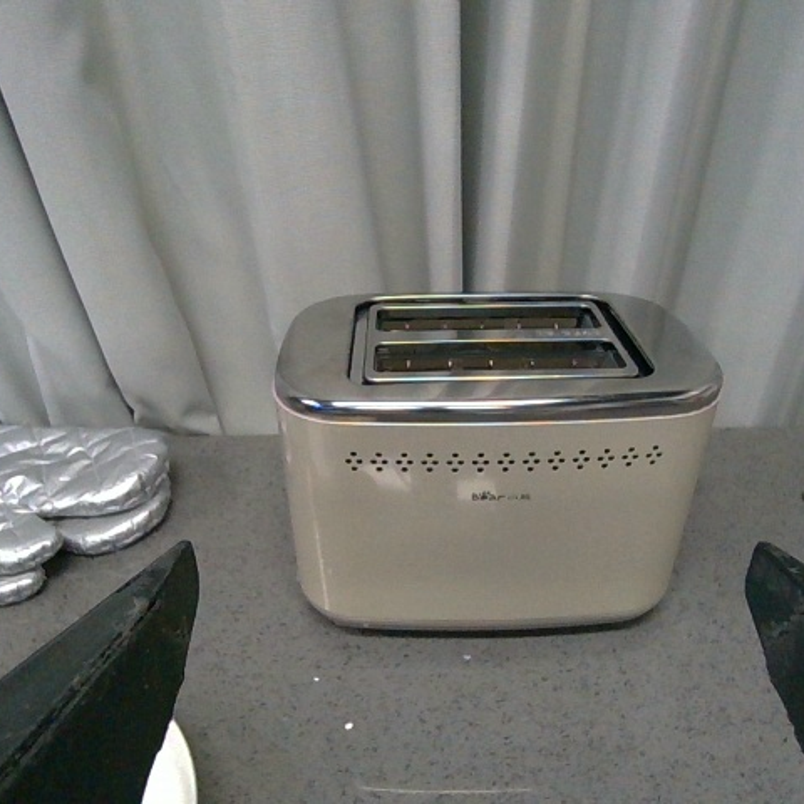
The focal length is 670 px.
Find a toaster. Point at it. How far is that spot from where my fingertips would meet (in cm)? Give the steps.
Where the fingertips would meet: at (456, 559), depth ≈ 10.0 cm
Toaster: at (494, 453), depth ≈ 34.7 cm
Ahead = object depth - fingertip depth = 34.7 - 10.0 = 24.7 cm
Right of the fingertips ≈ 3.9 cm
Down from the fingertips ≈ 0.0 cm
Straight-line distance = sqrt(ahead^2 + right^2 + down^2) = sqrt(24.7^2 + 3.9^2 + 0.0^2) = 25.0 cm
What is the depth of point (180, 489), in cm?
57.0
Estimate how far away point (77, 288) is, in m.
0.554
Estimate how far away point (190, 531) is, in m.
0.524
